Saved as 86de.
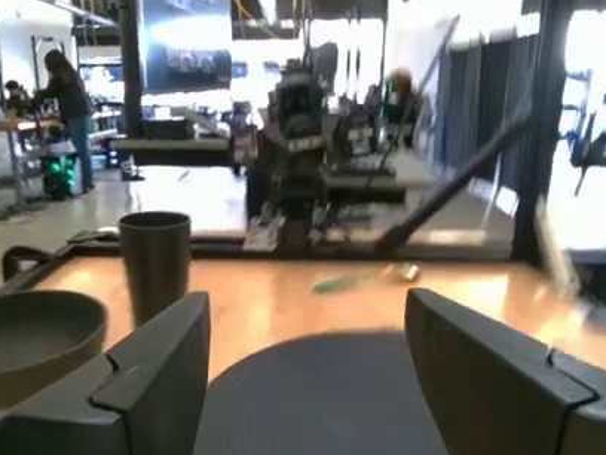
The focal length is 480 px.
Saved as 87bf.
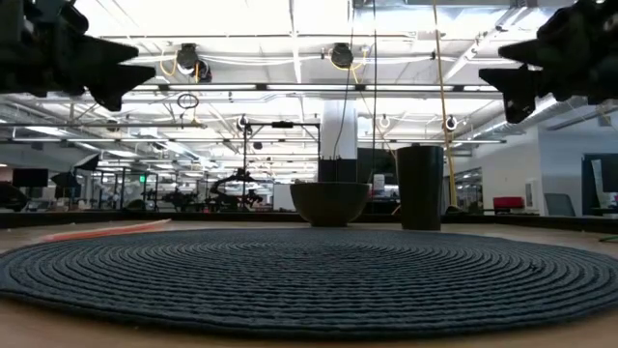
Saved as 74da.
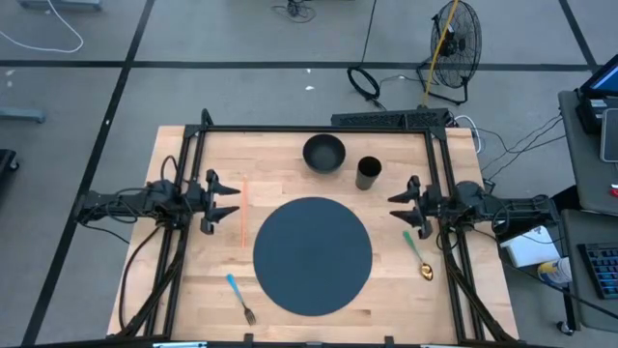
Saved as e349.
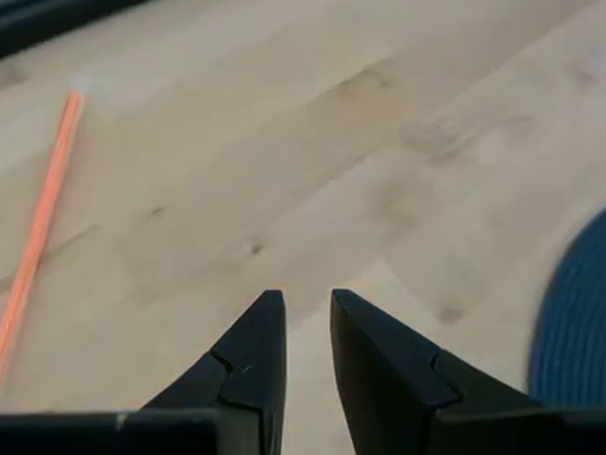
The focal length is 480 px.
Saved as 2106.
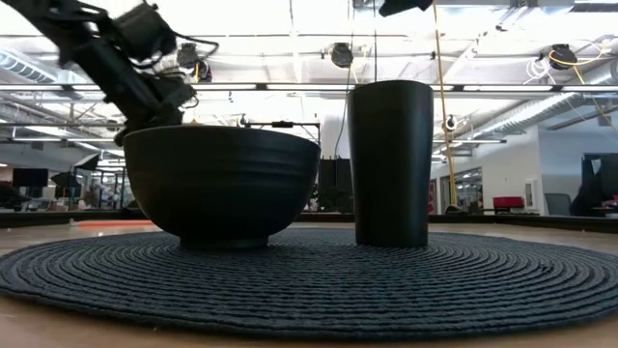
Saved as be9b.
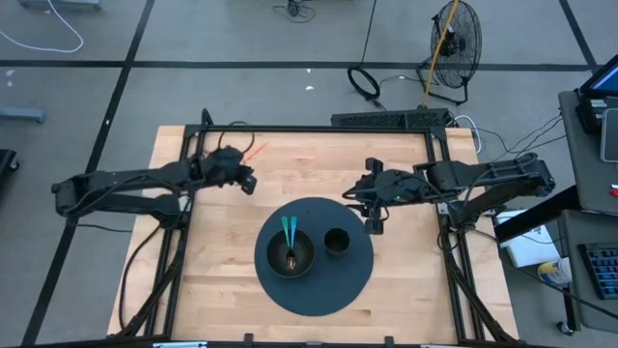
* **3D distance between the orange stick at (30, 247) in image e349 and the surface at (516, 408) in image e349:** 0.212m
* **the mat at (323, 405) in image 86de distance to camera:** 0.414m
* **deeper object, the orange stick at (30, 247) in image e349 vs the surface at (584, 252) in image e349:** The surface at (584, 252) in image e349
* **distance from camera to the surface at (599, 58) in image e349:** 0.359m
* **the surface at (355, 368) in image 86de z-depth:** 0.473m
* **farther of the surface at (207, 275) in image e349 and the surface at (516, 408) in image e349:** The surface at (207, 275) in image e349
